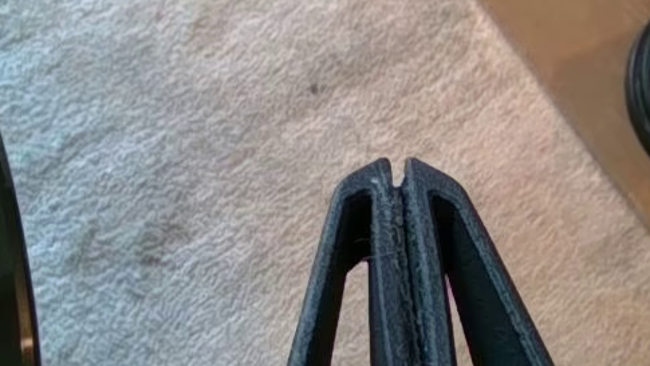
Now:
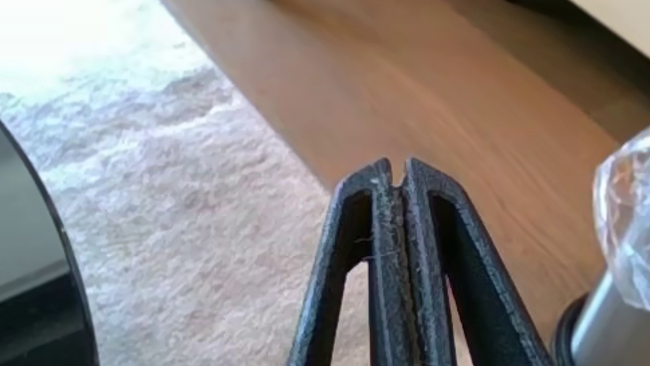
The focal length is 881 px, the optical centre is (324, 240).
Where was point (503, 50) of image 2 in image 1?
out of view
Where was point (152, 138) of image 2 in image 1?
out of view
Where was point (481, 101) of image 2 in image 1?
out of view
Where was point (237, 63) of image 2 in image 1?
out of view
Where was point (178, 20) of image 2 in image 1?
out of view
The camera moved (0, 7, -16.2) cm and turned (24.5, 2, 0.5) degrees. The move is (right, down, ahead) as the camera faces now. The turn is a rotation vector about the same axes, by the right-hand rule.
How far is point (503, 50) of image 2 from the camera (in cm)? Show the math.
Match in image 1: out of view, so can't triangulate
Depth ≈ 137.0 cm
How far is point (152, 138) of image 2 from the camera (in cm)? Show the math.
Match in image 1: out of view, so can't triangulate
Depth ≈ 116.1 cm
